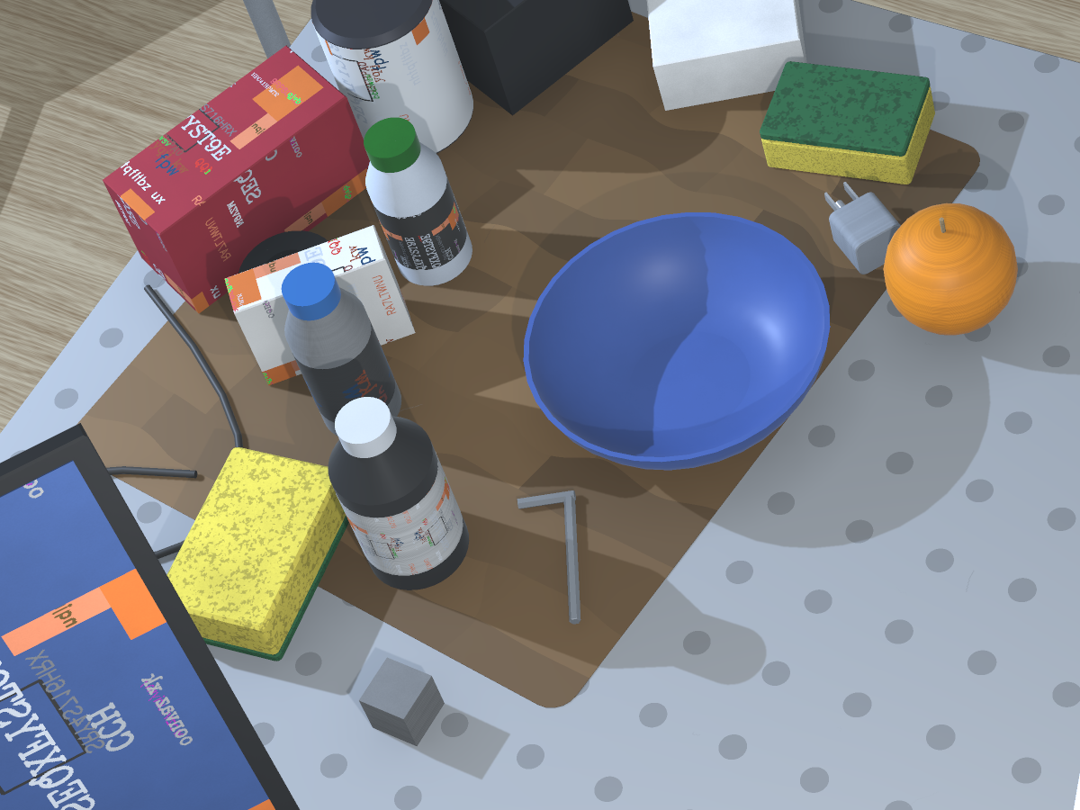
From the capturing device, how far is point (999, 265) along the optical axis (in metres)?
1.71

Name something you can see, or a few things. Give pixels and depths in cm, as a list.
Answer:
- bottle (396, 496): 166.0 cm
- charger (862, 229): 177.2 cm

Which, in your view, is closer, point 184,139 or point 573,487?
point 573,487

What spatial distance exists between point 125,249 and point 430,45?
1.42 metres

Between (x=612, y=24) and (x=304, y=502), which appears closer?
(x=304, y=502)

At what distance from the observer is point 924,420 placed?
5.646ft

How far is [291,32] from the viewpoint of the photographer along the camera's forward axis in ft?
11.00

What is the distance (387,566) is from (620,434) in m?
0.15

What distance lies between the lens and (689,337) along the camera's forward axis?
1.78 meters

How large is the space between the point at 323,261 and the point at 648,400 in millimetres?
200

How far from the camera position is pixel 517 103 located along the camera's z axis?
6.276 feet

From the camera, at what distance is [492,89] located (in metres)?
1.91

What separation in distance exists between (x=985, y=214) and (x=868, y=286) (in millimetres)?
90

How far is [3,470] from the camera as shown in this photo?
119.4cm

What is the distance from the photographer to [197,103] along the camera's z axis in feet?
10.89

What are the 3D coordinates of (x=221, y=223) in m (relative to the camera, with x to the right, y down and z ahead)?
(-0.185, -0.106, 1.845)

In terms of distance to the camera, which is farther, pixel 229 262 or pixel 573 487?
pixel 229 262

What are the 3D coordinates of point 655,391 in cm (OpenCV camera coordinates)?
(6.4, -0.7, 176.6)
